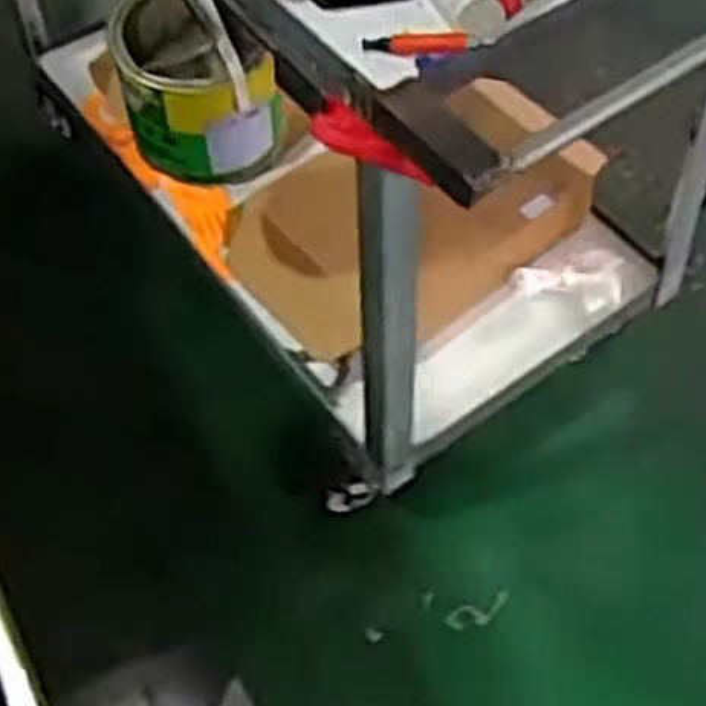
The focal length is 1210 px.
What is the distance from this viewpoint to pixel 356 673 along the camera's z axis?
1.382 meters

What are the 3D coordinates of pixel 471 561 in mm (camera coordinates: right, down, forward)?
(139, 241, 1430)

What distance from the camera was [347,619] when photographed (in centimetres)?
140.1

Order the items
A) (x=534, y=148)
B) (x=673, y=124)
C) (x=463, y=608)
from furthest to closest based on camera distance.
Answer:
(x=673, y=124) > (x=463, y=608) > (x=534, y=148)

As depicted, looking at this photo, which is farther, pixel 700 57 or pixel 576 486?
pixel 576 486

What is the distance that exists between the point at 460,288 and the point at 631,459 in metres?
0.301

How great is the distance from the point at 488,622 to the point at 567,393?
1.019 feet

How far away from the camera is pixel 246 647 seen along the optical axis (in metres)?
1.377

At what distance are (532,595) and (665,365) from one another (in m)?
0.358

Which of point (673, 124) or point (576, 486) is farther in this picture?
point (673, 124)

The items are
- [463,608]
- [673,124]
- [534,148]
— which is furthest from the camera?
[673,124]

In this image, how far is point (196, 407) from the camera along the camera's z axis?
1.507 metres

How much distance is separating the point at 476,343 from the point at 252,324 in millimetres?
293

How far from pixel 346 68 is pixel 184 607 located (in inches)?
26.61

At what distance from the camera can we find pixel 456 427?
1.460 meters

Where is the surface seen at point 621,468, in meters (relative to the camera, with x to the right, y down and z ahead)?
(0.330, 0.143, 1.485)

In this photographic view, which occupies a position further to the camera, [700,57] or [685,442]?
[685,442]

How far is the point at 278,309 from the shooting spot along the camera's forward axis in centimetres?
144.4

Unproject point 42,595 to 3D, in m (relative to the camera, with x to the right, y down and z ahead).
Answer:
(-0.323, 0.251, 1.346)

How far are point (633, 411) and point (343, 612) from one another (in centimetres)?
43.7

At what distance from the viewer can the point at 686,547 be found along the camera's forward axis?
143.7 cm

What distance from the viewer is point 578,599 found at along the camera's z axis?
1.405 m

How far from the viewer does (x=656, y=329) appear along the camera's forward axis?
1.560 metres
